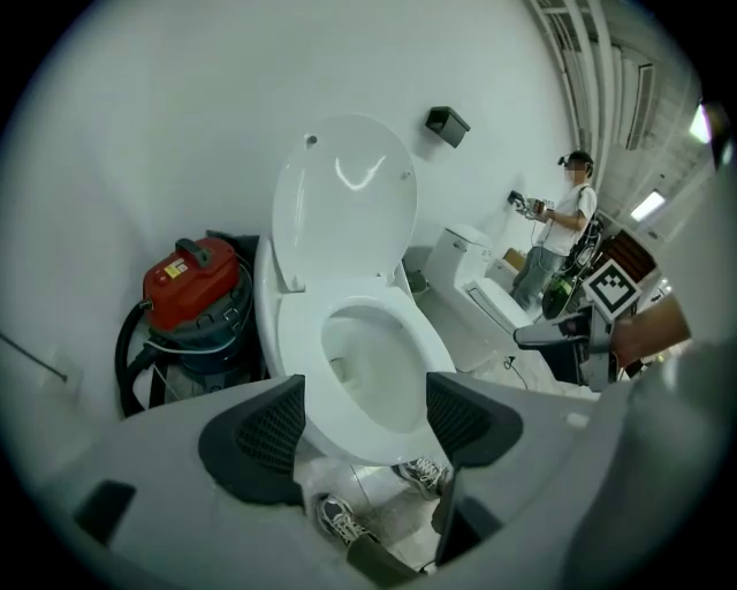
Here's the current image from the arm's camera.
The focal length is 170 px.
> Between the point at <244, 312> and the raised lid located at <344, 195>, which is at greater depth?
The point at <244, 312>.
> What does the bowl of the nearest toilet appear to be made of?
It appears to be made of glazed ceramic.
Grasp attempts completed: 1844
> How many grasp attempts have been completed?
A total of 1844 grasp attempts have been completed.
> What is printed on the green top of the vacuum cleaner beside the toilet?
The top of the vacuum cleaner is red rather than green, and it bears a yellow label.
> What is the true 3D distance from the raised lid located at <344, 195> to the point at <244, 312>?
16.8 in.
> The point at <343, 303> is further than the point at <313, 363> by how much?
5.3 in.
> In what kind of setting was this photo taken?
An indoor space with white walls
